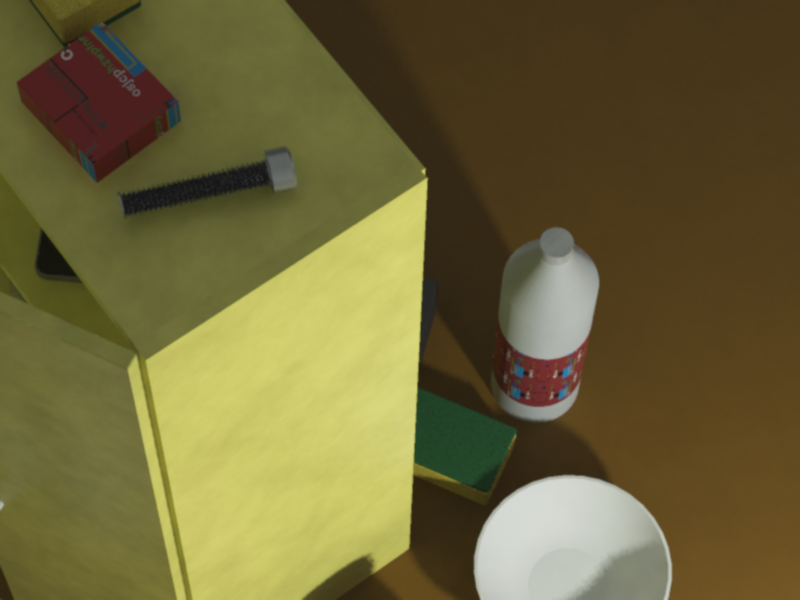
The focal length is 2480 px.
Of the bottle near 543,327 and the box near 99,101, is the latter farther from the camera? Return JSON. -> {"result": false}
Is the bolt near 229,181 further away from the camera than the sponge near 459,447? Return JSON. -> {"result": false}
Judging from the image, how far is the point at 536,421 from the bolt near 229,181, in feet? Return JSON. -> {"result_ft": 2.7}
